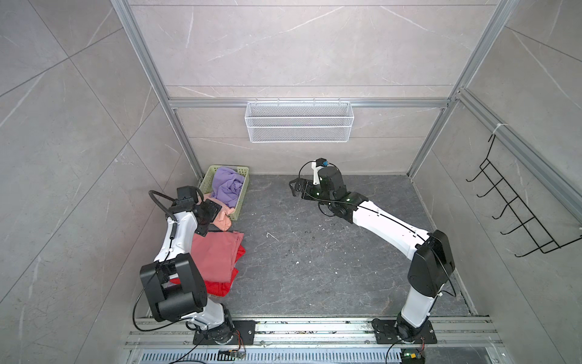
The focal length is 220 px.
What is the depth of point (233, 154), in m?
1.158
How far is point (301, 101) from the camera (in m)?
0.909
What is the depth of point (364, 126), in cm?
103.8
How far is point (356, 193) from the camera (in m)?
0.638
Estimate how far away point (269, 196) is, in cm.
113.8
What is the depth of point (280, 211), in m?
1.075
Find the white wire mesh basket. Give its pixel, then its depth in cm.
(267, 124), 95.3 cm
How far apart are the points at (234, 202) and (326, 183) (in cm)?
52.9
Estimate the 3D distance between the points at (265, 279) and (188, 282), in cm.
46.1
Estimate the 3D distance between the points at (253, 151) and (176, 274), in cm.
77.6
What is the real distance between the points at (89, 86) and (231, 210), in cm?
58.1
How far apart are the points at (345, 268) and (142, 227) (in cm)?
79.3
